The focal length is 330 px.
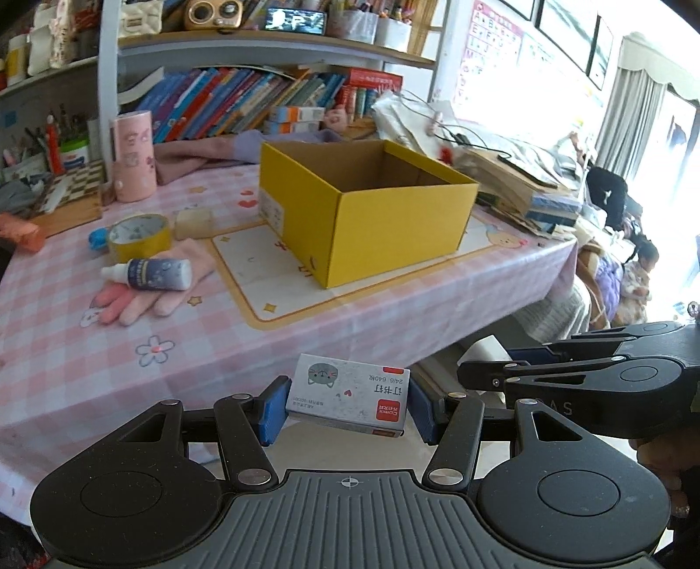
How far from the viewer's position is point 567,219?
0.611 metres

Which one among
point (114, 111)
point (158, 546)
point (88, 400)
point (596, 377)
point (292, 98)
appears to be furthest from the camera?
point (292, 98)

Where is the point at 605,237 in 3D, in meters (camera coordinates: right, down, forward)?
(1.751, -0.451, 1.732)

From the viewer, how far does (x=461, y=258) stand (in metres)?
0.466

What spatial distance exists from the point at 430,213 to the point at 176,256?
30.5 centimetres

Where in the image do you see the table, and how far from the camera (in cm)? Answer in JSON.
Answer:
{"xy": [131, 385], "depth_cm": 22.6}

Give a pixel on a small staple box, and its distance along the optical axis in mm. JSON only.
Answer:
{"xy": [348, 401], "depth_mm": 129}

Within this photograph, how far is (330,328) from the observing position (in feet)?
1.072

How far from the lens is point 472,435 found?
75 millimetres

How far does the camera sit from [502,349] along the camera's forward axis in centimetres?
19.2

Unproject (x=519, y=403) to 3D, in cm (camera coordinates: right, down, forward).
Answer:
(5.2, 3.1, 8.9)

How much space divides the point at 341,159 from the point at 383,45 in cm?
50.7

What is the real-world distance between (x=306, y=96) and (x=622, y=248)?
2.198 m

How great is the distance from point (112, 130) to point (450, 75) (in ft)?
4.526

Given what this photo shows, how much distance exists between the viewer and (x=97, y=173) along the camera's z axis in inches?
18.08

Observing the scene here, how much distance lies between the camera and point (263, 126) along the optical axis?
0.743 m

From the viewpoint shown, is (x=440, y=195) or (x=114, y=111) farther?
(x=114, y=111)

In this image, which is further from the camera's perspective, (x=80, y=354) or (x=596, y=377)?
(x=80, y=354)

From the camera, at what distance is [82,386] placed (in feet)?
0.684
